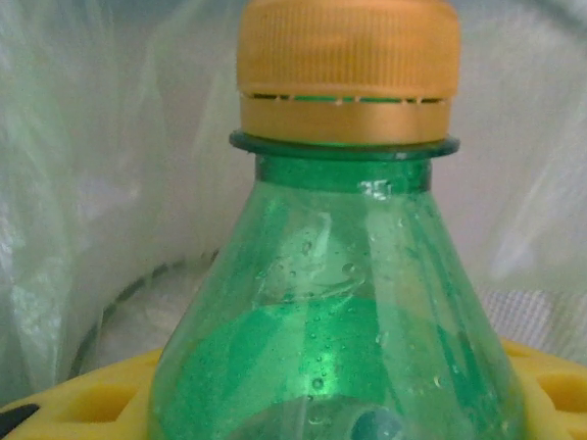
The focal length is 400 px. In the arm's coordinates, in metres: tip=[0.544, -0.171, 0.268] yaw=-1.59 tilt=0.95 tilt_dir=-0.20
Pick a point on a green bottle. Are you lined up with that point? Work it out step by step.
Green bottle: pixel (337, 323)
Going straight down, the gripper lands at: (333, 359)
Offset right in the image ~ -0.008 m
Offset up in the image ~ 0.001 m
Image right, in the arm's axes = (cos(yaw), sin(yaw)) = (cos(-1.59), sin(-1.59)) = (-0.019, -1.000)
Image up, in the arm's axes = (-sin(yaw), cos(yaw)) = (1.000, -0.019)
Move = offset right * image right + offset up * image up = -0.008 * (-0.019, -1.000) + 0.001 * (1.000, -0.019) = (0.001, 0.008) m
New position = tip + move = (0.544, -0.171) + (0.001, 0.008) = (0.545, -0.163) m
Distance to move = sqrt(0.001**2 + 0.008**2) = 0.008 m
Lined up (within 0.02 m)? 0.008 < 0.02, so yes
